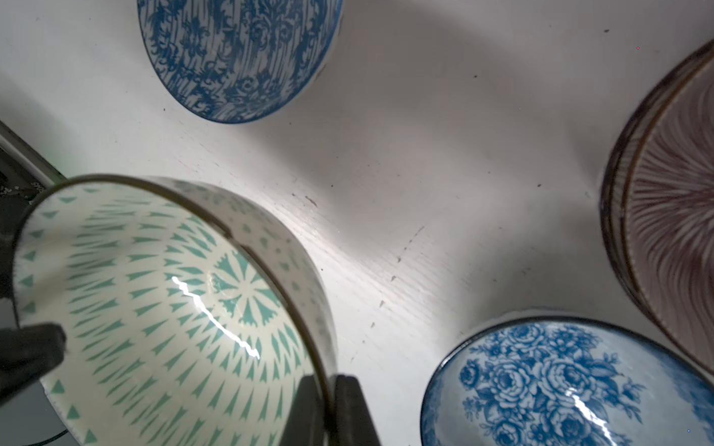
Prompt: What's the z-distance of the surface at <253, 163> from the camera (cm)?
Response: Approximately 22.3 centimetres.

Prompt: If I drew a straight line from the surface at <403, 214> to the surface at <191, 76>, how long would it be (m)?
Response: Approximately 0.138 metres.

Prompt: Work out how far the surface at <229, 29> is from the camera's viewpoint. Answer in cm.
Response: Approximately 19.3 centimetres.

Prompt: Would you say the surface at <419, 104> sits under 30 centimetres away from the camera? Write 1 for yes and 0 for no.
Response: 1

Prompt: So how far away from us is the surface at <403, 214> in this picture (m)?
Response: Approximately 0.206 metres.

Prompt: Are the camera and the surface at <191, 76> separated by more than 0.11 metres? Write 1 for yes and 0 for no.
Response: 1

